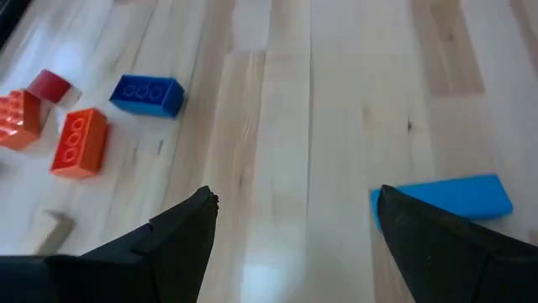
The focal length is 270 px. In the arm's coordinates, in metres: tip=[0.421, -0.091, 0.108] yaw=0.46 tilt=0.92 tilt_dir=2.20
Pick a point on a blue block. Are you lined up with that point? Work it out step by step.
Blue block: at (145, 95)
Going straight down, the gripper lands at: (315, 250)
Gap right in the picture ≈ -0.145 m
Gap up in the picture ≈ 0.139 m
Picture right, in the arm's axes = (cos(yaw), sin(yaw)) = (cos(0.46), sin(0.46)) = (0.896, 0.444)
Picture up, in the arm's axes = (-sin(yaw), cos(yaw)) = (-0.444, 0.896)
Move = gap right * picture right + gap up * picture up = -0.145 * (0.896, 0.444) + 0.139 * (-0.444, 0.896) = (-0.192, 0.060) m
New position = tip + move = (0.421, -0.091) + (-0.192, 0.060) = (0.229, -0.031) m
Distance to move = sqrt((-0.192)^2 + 0.060^2) = 0.201 m
Lined up (within 0.02 m)? 0.201 >= 0.02, so no
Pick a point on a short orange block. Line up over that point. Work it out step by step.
Short orange block: at (77, 162)
Going straight down, the gripper lands at: (315, 250)
Gap right in the picture ≈ -0.206 m
Gap up in the picture ≈ 0.081 m
Picture right, in the arm's axes = (cos(yaw), sin(yaw)) = (cos(0.46), sin(0.46)) = (0.896, 0.444)
Picture up, in the arm's axes = (-sin(yaw), cos(yaw)) = (-0.444, 0.896)
Move = gap right * picture right + gap up * picture up = -0.206 * (0.896, 0.444) + 0.081 * (-0.444, 0.896) = (-0.221, -0.019) m
New position = tip + move = (0.421, -0.091) + (-0.221, -0.019) = (0.200, -0.110) m
Distance to move = sqrt((-0.221)^2 + (-0.019)^2) = 0.222 m
Lined up already (within 0.02 m)? 0.222 >= 0.02, so no
